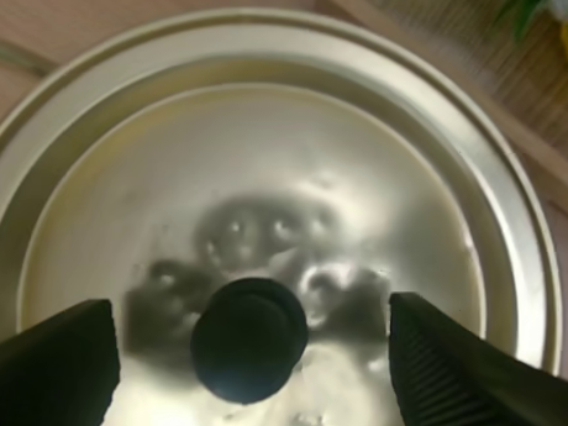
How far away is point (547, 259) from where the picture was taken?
0.131m

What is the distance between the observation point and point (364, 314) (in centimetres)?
13.0

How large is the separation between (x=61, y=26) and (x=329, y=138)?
142 millimetres

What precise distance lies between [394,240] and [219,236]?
48 millimetres

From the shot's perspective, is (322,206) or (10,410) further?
(322,206)

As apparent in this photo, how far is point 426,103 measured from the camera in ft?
0.433

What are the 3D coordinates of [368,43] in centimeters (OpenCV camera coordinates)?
(2.3, -4.7, 13.1)

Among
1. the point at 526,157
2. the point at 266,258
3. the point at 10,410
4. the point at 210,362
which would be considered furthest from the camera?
the point at 526,157

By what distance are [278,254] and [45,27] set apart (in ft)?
0.510

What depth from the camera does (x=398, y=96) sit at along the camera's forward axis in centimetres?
13.2

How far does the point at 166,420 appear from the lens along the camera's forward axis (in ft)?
0.430

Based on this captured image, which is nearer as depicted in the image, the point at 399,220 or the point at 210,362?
the point at 210,362

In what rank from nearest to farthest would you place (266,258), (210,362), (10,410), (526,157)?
1. (10,410)
2. (210,362)
3. (266,258)
4. (526,157)

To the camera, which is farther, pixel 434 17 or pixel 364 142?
pixel 434 17

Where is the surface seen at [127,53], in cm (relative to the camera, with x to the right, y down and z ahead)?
(-4.2, -4.3, 13.0)

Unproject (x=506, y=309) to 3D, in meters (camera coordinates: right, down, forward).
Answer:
(0.064, 0.028, 0.135)

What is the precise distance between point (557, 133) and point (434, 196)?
0.100 metres

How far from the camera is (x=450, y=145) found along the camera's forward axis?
13.2 cm

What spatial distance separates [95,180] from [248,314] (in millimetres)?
63

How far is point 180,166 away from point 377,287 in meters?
0.063

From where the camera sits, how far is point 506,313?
13.5 cm

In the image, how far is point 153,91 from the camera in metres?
0.134

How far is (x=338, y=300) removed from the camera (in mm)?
129
